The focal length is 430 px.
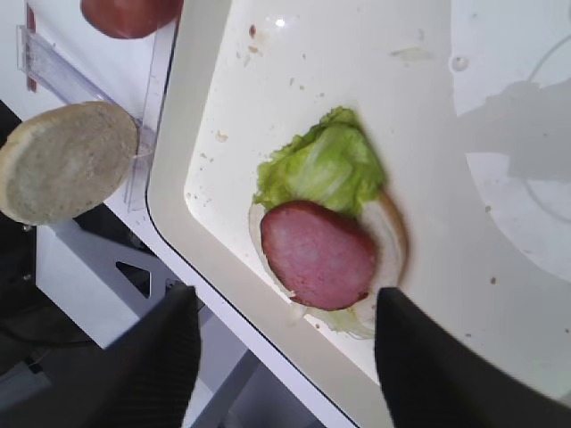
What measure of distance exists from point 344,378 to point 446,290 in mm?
88

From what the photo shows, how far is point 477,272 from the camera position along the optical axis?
0.637ft

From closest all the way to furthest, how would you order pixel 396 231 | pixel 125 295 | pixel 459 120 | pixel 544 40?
pixel 544 40
pixel 459 120
pixel 396 231
pixel 125 295

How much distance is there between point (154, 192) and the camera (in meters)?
0.284

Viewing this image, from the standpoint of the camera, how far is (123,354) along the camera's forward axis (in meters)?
0.083

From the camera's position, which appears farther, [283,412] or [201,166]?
[283,412]

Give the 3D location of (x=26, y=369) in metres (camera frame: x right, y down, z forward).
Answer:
(-1.625, 1.052, 2.726)

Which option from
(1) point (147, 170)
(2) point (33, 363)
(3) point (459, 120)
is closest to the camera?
(3) point (459, 120)

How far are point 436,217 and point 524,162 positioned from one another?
1.69 inches

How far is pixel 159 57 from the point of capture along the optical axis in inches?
9.12

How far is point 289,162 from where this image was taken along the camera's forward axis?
0.201 meters

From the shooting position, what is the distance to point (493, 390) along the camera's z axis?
0.072 metres

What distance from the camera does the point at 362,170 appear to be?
19.6cm

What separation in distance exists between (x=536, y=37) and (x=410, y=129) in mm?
56

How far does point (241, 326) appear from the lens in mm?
317

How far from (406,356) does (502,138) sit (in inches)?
4.32

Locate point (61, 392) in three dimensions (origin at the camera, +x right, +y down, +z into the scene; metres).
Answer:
(-0.037, 0.031, 0.072)

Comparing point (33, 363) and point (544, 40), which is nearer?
point (544, 40)

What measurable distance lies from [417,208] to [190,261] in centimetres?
15.1

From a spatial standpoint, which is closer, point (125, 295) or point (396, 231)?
point (396, 231)

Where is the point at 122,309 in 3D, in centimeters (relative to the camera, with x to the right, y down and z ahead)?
(-17.6, 11.6, 46.6)

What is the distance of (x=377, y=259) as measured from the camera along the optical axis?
0.206 meters

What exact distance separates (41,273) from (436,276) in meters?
0.395
